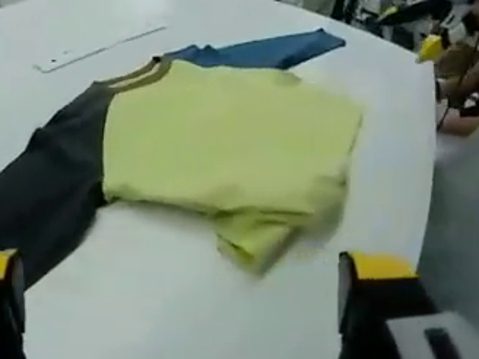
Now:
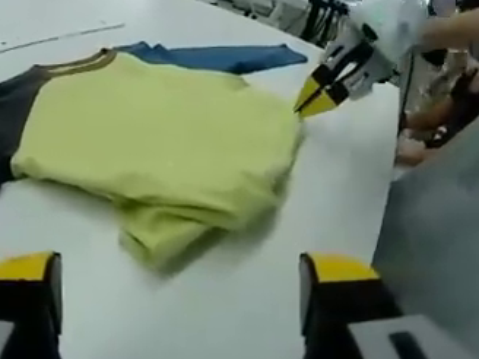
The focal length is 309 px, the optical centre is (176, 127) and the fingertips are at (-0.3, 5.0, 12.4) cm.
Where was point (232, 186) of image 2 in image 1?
[306, 185]
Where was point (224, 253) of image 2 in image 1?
[302, 250]
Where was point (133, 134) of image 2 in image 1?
[208, 145]
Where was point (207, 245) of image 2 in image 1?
[289, 245]
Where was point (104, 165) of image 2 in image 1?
[190, 180]
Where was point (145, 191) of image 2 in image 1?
[237, 203]
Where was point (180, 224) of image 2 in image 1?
[268, 227]
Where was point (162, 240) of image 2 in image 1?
[257, 244]
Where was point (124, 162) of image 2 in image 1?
[208, 174]
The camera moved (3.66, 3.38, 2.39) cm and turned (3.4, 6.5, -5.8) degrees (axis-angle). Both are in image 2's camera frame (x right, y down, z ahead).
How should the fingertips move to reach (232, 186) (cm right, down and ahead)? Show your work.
In image 1: (306, 185)
Lens distortion: too large to triangulate
Depth ≈ 21.8 cm
Right of the camera ≈ 4.1 cm
Down from the camera ≈ 4.3 cm
From the fingertips = (right, down, depth) − fingertips = (4.1, 4.3, 21.8) − (-0.3, 5.0, 12.4) = (4.4, -0.7, 9.4) cm
Would closing now pinch that exact spot? no
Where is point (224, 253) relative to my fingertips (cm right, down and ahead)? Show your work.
In image 1: (302, 250)
Lens distortion: too large to triangulate
Depth ≈ 21.5 cm
Right of the camera ≈ 3.5 cm
Down from the camera ≈ 9.4 cm
From the fingertips = (right, down, depth) − fingertips = (3.5, 9.4, 21.5) − (-0.3, 5.0, 12.4) = (3.8, 4.4, 9.1) cm
Would closing now pinch that exact spot? no
